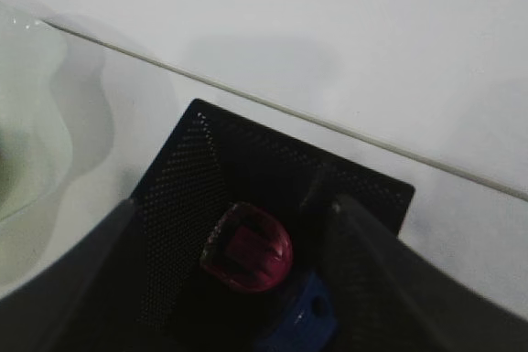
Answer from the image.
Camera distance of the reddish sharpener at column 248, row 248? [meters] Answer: I'd estimate 0.206 meters.
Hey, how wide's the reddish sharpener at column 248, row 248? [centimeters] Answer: Probably around 4.0 centimeters.
